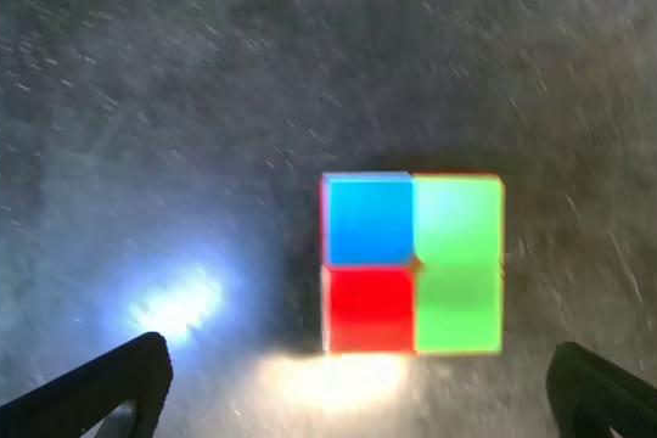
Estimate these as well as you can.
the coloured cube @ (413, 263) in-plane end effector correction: Right by 1.4 centimeters; up by 1.3 centimeters.
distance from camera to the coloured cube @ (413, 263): 10.8 centimeters.
